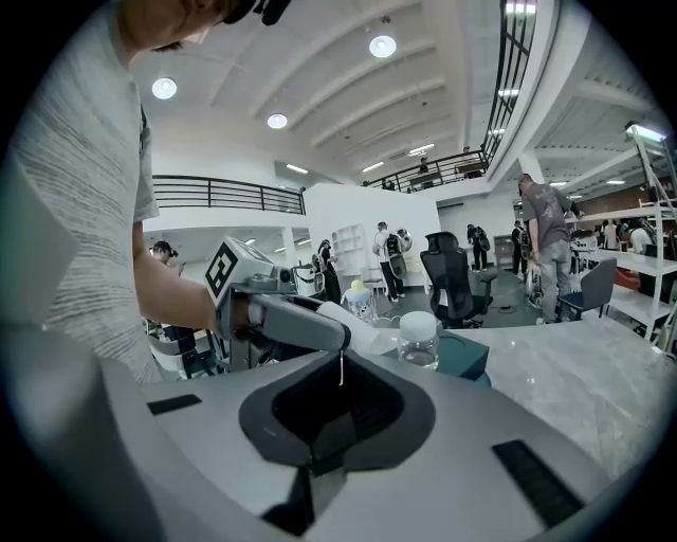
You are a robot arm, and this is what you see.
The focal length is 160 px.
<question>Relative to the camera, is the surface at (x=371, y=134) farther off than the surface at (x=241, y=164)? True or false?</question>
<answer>true</answer>
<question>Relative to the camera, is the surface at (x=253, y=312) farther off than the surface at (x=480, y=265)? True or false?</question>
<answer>false</answer>
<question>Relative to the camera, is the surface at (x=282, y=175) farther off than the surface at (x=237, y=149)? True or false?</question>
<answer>true</answer>
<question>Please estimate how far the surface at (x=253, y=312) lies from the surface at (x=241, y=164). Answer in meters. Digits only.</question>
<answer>5.68</answer>
